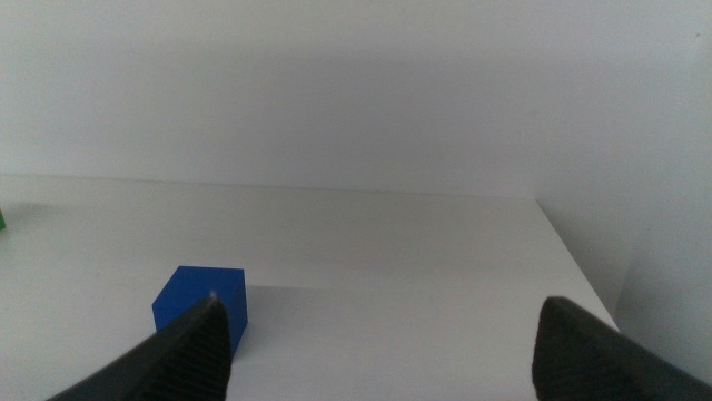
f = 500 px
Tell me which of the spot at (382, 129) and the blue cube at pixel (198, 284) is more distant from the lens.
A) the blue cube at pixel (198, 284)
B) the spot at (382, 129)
B)
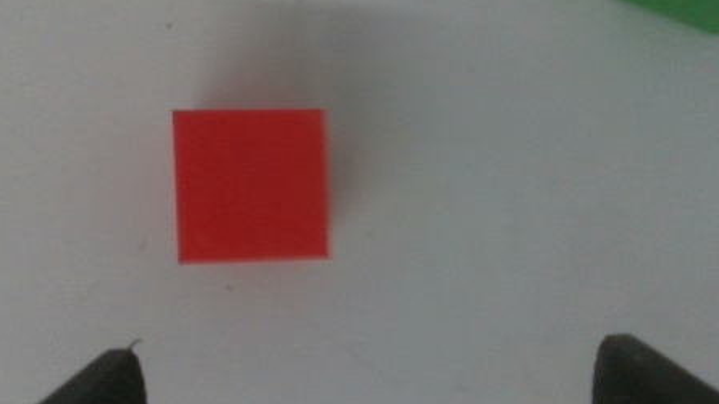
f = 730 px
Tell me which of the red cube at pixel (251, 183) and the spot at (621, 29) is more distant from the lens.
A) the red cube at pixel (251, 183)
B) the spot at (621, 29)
B)
